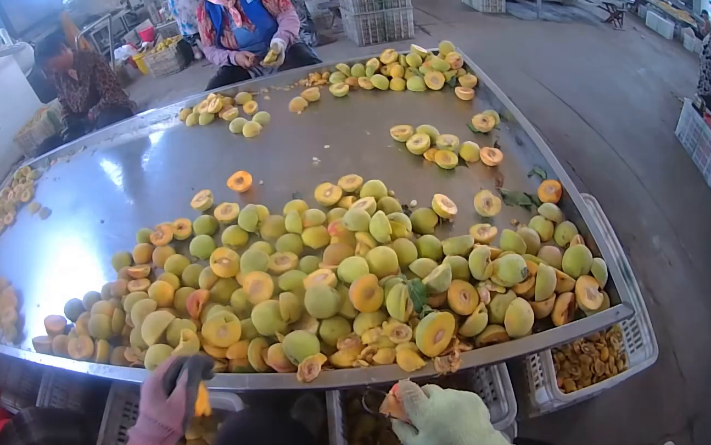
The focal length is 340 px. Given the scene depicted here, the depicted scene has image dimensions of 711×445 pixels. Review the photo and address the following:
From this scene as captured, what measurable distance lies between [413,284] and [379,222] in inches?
6.03

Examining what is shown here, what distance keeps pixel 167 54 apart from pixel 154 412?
10.933 ft

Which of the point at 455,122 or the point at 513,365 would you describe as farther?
the point at 455,122

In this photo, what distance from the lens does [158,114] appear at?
1.13 meters

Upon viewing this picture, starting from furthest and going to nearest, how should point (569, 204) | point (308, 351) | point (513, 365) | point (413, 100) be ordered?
1. point (413, 100)
2. point (513, 365)
3. point (569, 204)
4. point (308, 351)

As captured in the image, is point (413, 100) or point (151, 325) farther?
point (413, 100)

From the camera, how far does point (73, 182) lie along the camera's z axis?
1001 mm

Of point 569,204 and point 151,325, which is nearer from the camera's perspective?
point 151,325

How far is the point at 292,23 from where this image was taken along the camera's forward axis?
124.4cm

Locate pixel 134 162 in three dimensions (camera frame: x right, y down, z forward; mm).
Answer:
(-893, -255, 1146)

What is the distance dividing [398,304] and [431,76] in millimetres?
786

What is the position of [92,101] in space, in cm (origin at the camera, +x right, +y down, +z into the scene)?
(-132.0, -65.1, 126.2)

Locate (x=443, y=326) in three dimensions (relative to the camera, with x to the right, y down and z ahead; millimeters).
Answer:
(126, 140, 439)

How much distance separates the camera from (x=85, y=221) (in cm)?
90.1

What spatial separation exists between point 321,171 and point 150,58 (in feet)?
9.60

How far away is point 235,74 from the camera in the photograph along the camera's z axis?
1270 millimetres

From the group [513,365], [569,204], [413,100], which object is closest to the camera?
[569,204]

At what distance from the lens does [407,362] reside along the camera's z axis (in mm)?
433

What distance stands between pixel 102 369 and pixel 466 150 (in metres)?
0.92

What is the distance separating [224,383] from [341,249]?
30.2 cm

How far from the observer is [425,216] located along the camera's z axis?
0.65 m

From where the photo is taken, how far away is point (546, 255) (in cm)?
54.8

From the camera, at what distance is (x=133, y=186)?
3.890 feet
